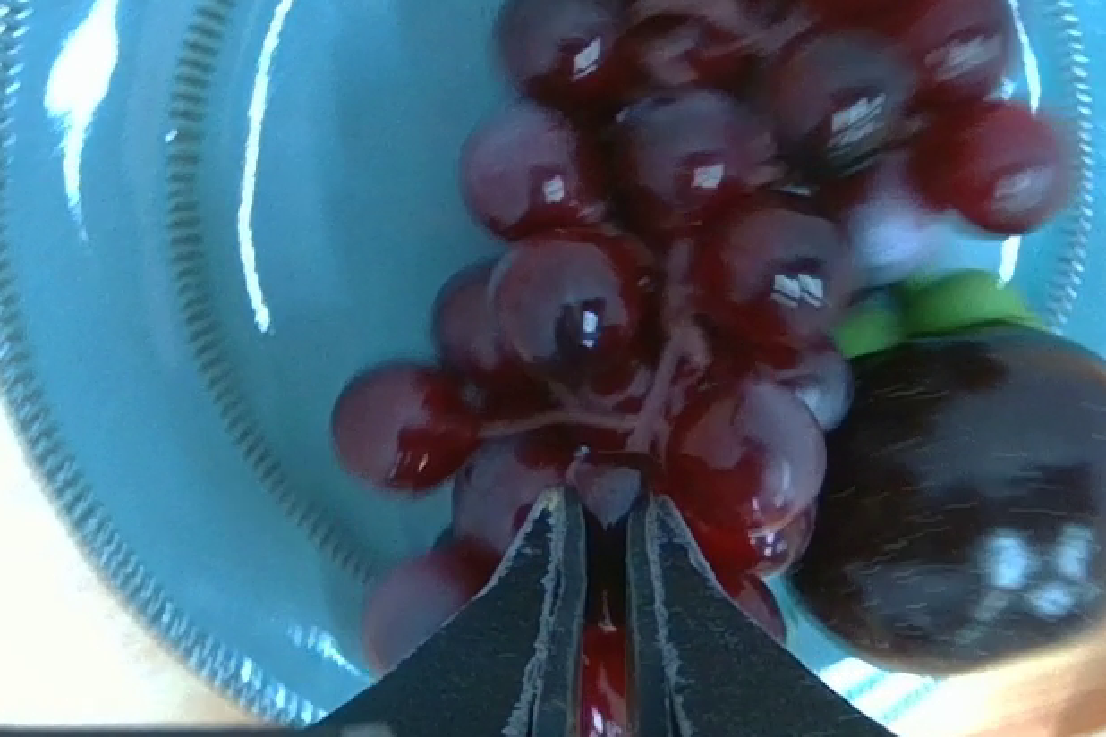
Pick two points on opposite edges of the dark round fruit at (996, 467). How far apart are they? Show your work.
Physical size: about 5.9 cm
Endpoints: (952, 671), (1030, 314)
Apparent size = sqrt((1030 - 952)^2 + (671 - 314)^2) = 365 px
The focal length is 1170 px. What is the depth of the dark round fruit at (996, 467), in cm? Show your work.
Depth = focal length * physical size / apparent size = 1170 * 5.9 / 365 = 18.9 cm
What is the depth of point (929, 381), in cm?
17.9
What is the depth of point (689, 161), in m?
0.159
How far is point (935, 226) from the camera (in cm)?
16.9
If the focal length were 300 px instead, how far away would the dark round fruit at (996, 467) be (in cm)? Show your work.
Depth = focal length * physical size / apparent size = 300 * 5.9 / 365 = 4.8 cm
